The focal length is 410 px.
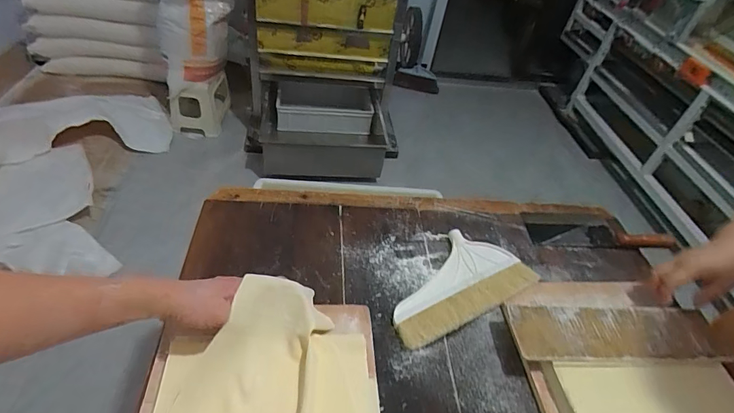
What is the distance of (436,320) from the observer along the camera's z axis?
0.647m

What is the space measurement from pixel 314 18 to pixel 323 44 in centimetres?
12.8

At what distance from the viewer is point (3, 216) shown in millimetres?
1479

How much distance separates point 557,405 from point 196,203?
170.1 cm

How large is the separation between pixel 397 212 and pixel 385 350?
302 mm

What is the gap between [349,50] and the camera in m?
1.955

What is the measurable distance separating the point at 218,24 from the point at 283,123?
0.565m

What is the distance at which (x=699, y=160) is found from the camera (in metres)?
2.158

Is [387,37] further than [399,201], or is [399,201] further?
[387,37]

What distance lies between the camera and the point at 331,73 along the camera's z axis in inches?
79.59

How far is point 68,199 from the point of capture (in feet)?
5.282

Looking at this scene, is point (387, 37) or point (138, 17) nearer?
point (387, 37)

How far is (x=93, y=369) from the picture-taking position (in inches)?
49.72

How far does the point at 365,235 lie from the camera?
0.778 m

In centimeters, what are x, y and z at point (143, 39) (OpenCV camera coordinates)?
(-125.2, -93.3, 224.1)

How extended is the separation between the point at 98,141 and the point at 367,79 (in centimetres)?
132.5

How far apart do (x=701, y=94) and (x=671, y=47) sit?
41.6cm

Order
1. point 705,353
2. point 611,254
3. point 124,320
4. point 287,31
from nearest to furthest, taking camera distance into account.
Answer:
point 124,320 → point 705,353 → point 611,254 → point 287,31

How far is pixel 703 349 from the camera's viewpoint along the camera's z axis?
638mm

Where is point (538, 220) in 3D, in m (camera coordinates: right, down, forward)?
(0.372, 0.029, 0.890)

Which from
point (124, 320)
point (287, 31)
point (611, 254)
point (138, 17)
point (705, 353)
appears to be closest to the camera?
point (124, 320)

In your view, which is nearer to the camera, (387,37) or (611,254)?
(611,254)

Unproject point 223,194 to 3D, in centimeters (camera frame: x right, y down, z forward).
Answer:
(-28.5, -2.4, 79.5)
